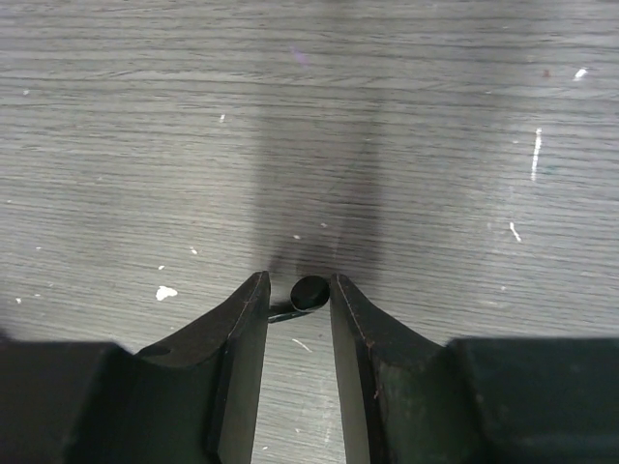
<question>Check if pixel (556, 58) is closer to camera than pixel (506, 302).</question>
<answer>Yes.</answer>
<question>Please report the distance between the lens and pixel (349, 250).</question>
<answer>Maybe 14.4 centimeters.</answer>
<question>Answer this for the image: pixel (213, 265) closer to the camera than pixel (156, 403)?</question>
<answer>No.</answer>
